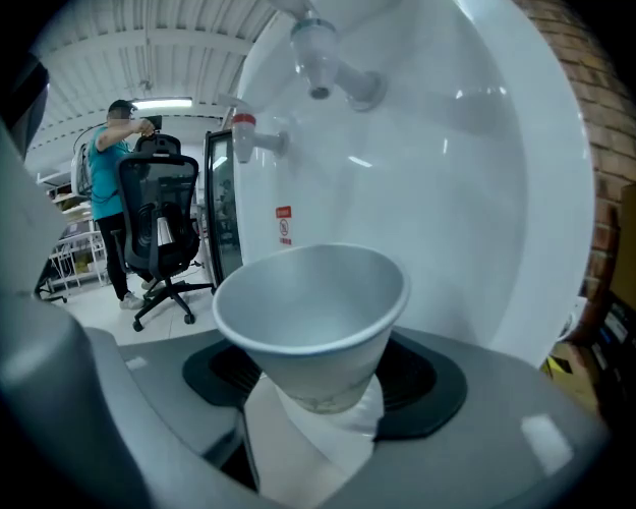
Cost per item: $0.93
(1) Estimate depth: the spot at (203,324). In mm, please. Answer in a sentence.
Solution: It's about 776 mm away.
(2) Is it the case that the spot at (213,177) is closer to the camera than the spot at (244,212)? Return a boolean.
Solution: False
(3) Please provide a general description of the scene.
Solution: An empty, pale cup stands in the foreground beneath the taps of a glossy white dispenser. In the background, a person wearing a blue top and a dark cap stands behind a black office chair. The room has a white ribbed ceiling, and a brick-patterned surface is visible on the right.
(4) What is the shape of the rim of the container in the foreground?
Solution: The rim of the container is round.
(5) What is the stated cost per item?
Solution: $0.93
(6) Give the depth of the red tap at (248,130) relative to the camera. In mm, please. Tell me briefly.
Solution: 110 mm, roughly.
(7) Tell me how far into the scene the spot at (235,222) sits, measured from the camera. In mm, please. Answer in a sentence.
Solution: That's 685 mm.
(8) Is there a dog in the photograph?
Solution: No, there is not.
